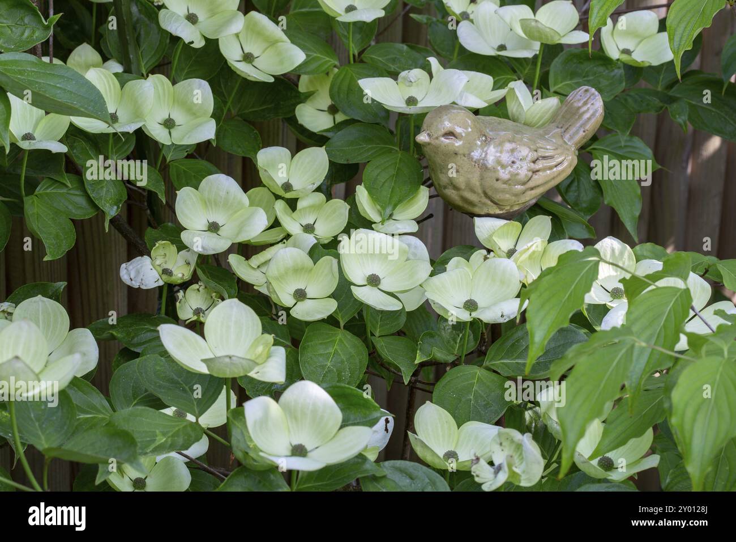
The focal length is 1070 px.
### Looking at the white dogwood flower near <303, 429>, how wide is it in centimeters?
Approximately 8.7 centimetres

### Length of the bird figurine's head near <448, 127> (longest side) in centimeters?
Approximately 5.4 centimetres

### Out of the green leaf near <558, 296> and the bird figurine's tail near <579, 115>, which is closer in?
The green leaf

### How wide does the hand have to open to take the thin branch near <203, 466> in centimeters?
Approximately 0.4 centimetres

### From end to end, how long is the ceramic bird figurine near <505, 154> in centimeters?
Approximately 16.4 centimetres

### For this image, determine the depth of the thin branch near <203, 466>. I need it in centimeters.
Approximately 85.4 centimetres

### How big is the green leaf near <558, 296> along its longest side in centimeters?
Approximately 9.2 centimetres

